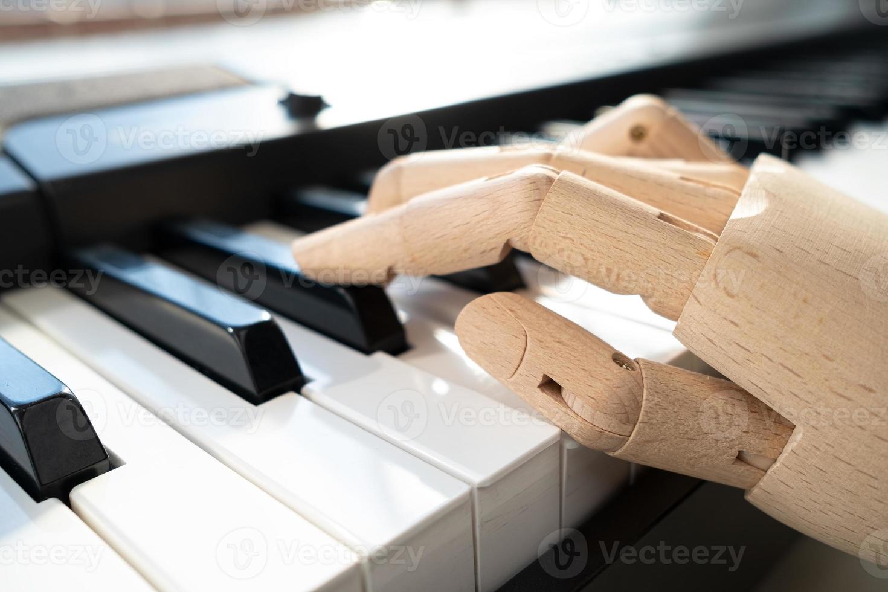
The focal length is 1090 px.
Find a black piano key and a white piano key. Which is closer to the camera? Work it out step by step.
Black piano key: at (283, 284), depth ~ 23.9 cm
White piano key: at (455, 366), depth ~ 21.6 cm
Depths: 21.6 < 23.9
Closer: white piano key
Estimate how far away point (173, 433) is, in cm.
19.4
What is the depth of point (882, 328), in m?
0.172
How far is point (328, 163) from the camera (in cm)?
30.6
